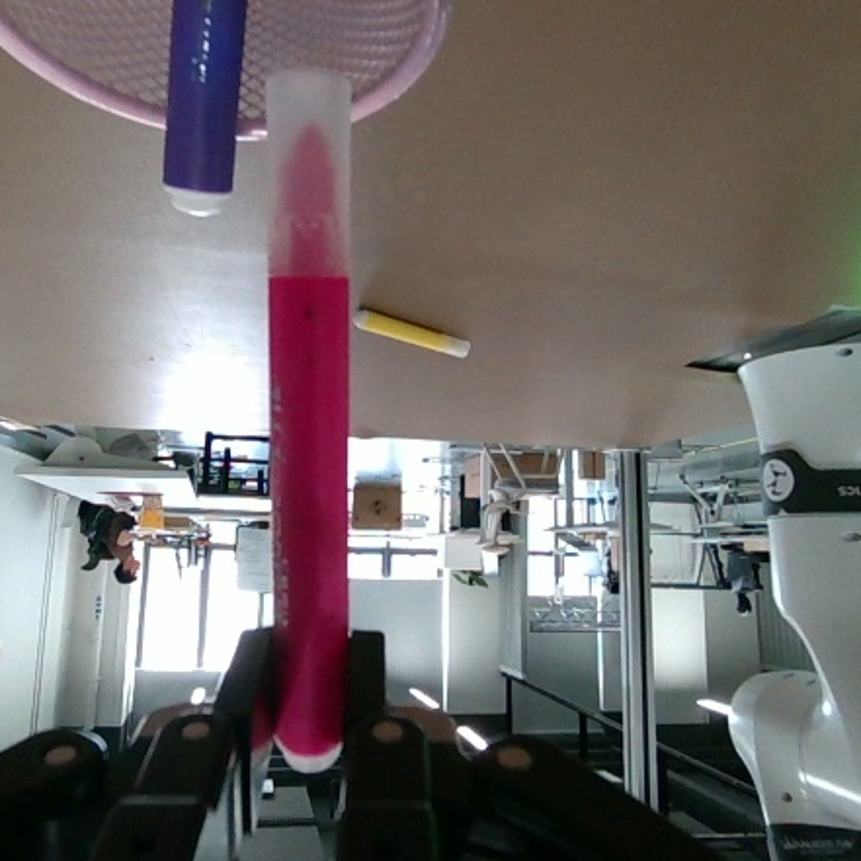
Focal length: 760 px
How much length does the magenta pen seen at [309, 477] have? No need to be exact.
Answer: 5 inches
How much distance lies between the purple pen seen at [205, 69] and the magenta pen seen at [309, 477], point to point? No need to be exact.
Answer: 3 inches
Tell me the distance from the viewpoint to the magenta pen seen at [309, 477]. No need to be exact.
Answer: 5 inches
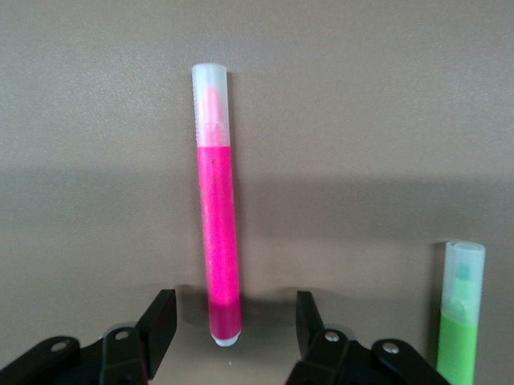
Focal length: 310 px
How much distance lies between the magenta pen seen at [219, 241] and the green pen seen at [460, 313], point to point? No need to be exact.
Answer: 5 inches
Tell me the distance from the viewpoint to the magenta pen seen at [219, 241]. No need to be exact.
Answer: 6 inches
